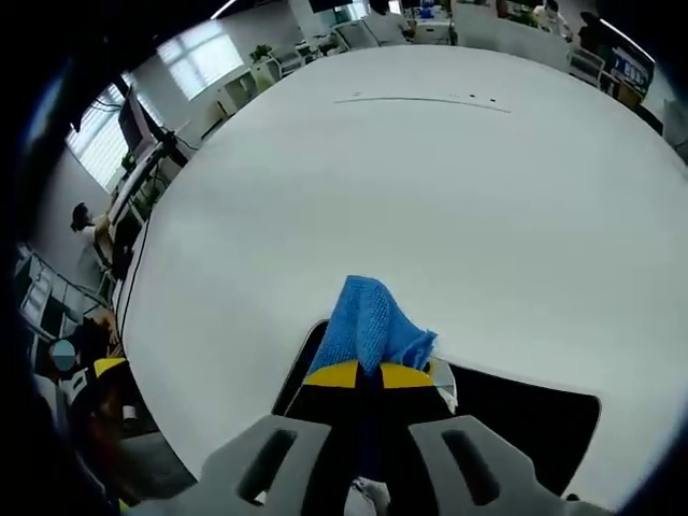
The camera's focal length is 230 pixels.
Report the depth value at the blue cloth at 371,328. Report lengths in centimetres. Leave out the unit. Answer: 11
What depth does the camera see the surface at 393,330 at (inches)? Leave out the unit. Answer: 5
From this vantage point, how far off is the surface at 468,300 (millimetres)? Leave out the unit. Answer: 142
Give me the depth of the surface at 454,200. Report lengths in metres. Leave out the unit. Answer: 0.18
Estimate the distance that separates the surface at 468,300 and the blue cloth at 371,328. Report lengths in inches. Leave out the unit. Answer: 3
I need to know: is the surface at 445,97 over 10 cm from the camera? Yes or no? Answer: Yes
